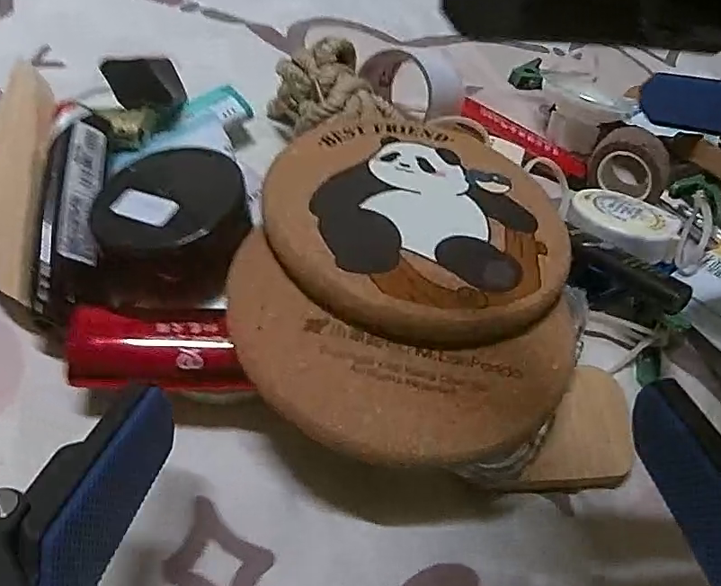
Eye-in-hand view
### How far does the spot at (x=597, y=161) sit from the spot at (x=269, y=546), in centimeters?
Somewhere around 23.2 centimeters.

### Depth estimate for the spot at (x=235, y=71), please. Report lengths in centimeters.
Around 25.6 centimeters.

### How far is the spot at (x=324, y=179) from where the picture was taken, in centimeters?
Around 16.4 centimeters.

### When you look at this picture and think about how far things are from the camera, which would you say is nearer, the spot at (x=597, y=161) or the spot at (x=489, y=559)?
It's the spot at (x=489, y=559).

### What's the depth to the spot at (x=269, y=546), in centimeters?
I'd say 13.0 centimeters.

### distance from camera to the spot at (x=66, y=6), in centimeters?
Its depth is about 26.4 centimeters.

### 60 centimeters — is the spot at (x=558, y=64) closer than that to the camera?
Yes

